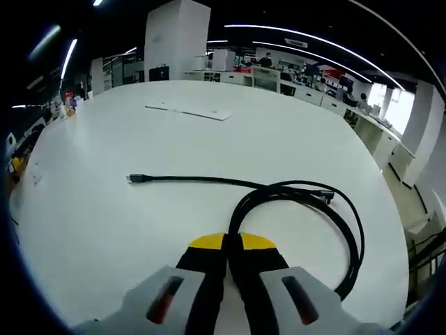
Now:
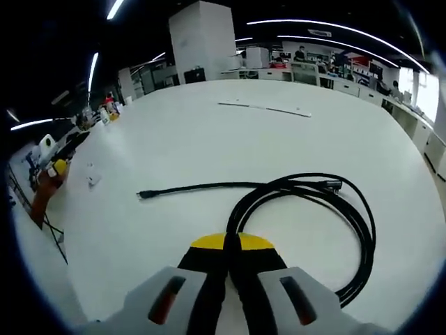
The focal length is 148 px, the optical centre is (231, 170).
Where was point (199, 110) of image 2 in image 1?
[126, 114]
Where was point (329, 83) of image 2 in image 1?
[291, 90]
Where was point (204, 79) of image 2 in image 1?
[167, 78]
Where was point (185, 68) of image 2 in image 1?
[152, 65]
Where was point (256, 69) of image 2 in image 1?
[219, 71]
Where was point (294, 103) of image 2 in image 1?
[218, 107]
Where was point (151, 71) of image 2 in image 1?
[123, 64]
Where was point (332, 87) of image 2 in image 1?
[292, 94]
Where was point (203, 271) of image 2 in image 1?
on the gripper
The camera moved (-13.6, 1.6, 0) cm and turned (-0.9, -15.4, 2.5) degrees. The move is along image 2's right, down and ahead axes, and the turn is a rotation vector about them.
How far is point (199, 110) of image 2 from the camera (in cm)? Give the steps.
Match in image 1: (126, 114)
Lens distortion: too large to triangulate
Depth by eye ≈ 43.4 cm
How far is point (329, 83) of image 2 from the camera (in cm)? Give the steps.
Match in image 1: (291, 90)
Lens distortion: too large to triangulate
Depth by eye ≈ 149.2 cm
